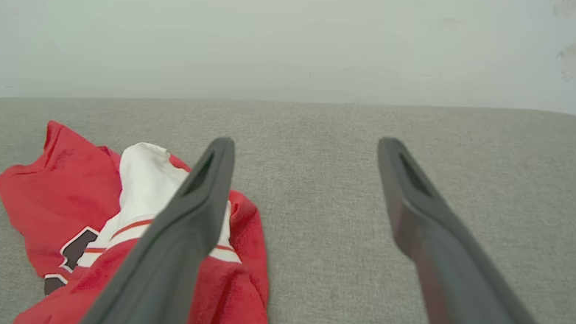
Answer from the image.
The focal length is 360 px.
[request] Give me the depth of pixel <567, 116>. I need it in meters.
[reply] approximately 0.460 m
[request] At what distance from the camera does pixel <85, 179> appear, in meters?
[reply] approximately 0.348 m
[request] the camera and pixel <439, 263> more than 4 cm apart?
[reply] yes
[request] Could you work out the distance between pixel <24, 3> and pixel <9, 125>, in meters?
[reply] approximately 0.333 m
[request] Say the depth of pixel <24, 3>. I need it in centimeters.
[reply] approximately 66.8 cm
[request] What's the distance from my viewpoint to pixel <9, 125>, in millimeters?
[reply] approximately 494 mm
